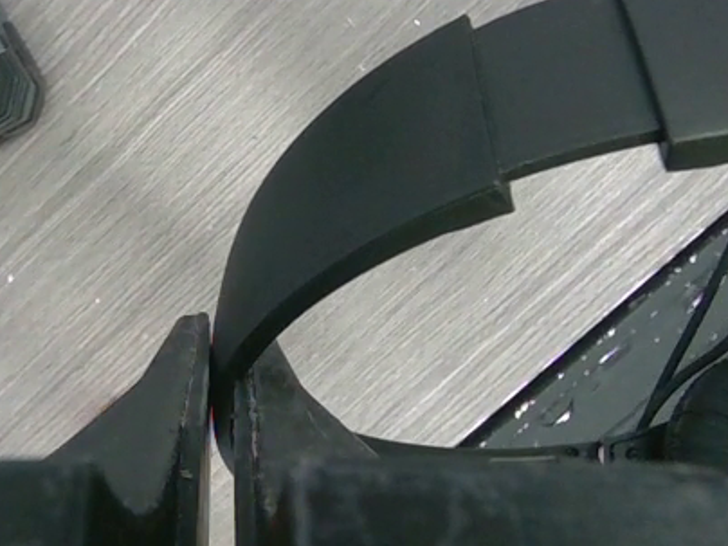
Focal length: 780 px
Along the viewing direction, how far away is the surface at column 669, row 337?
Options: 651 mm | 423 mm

423 mm

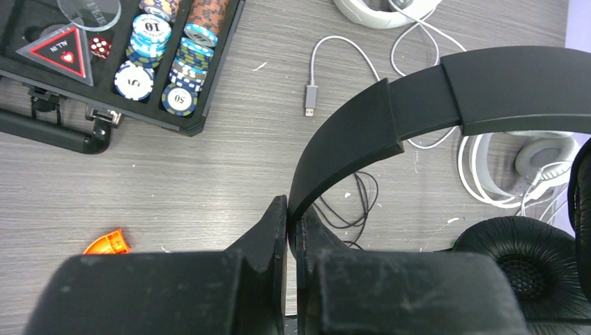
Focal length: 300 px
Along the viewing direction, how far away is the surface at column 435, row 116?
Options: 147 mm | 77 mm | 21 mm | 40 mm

77 mm

